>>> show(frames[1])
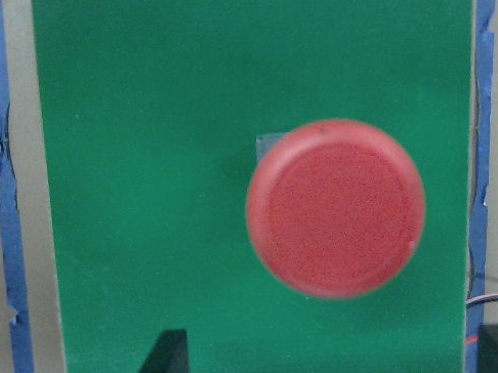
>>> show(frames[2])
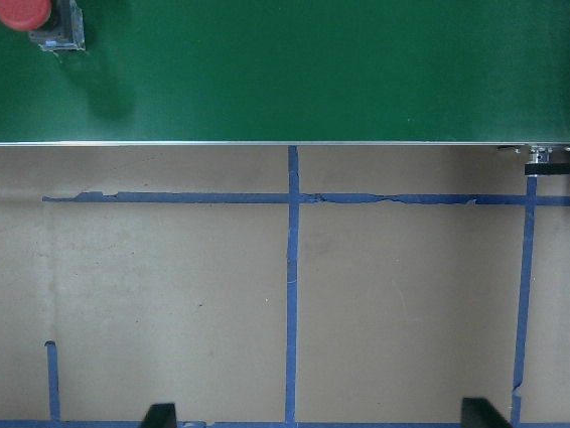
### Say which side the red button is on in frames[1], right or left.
right

